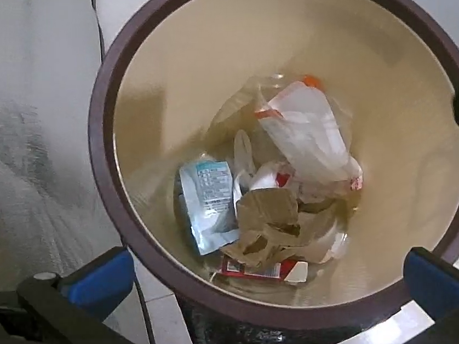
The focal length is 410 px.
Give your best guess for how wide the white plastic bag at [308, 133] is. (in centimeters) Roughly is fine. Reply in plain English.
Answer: I'd say 6 centimeters.
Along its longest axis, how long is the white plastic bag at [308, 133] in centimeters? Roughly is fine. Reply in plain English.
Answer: Estimated 12 centimeters.
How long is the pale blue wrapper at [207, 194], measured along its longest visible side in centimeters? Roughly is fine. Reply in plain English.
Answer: I'd put the pale blue wrapper at [207, 194] at 9 centimeters.
